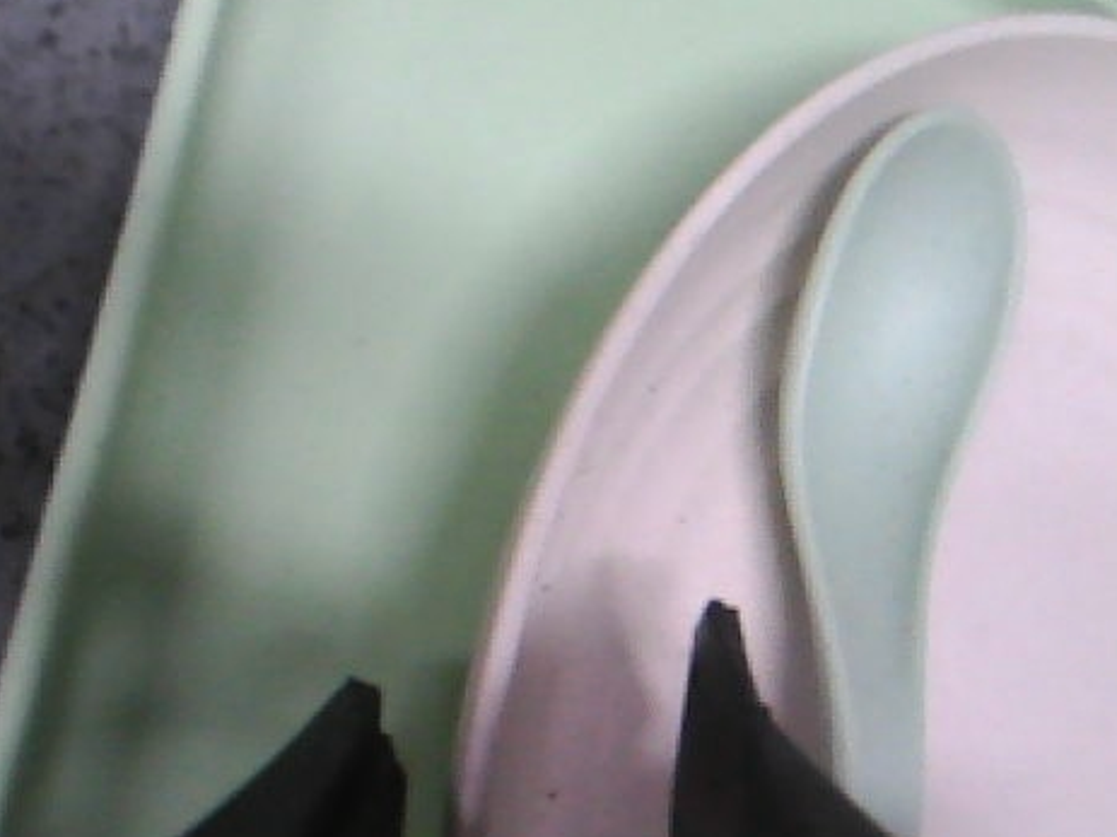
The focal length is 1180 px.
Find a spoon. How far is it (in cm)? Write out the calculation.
Pixel: (910, 283)
Opposite edges: (829, 725), (938, 112)
Size in the image = sqrt((938 - 829)^2 + (725 - 112)^2) = 623 px
Physical size ≈ 8.2 cm
Depth = focal length * physical size / size in the image = 1180 * 8.2 / 623 = 15.5 cm
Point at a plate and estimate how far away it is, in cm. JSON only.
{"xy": [1103, 700], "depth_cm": 19.3}
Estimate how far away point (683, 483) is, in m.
0.152
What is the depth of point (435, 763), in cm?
13.5
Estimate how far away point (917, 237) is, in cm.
16.0
